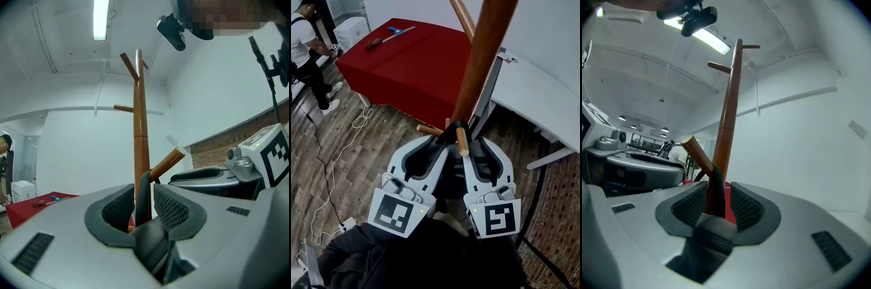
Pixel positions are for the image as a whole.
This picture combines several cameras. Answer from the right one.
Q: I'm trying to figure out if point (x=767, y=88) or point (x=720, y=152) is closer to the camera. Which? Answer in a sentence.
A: For point (x=767, y=88) versus point (x=720, y=152), closer to the camera is point (x=720, y=152).
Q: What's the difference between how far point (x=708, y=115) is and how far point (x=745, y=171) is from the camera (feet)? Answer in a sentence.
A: Relative to point (x=745, y=171), point (x=708, y=115) is further back by 4.2 feet.
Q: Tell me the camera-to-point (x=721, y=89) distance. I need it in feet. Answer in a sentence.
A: From the viewpoint of this photo, point (x=721, y=89) is 8.1 feet away.
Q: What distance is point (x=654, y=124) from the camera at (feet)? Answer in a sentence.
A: The distance from the camera to point (x=654, y=124) is 15.4 feet.
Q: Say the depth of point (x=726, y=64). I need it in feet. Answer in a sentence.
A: The estimated depth of point (x=726, y=64) from the camera is 5.4 feet.
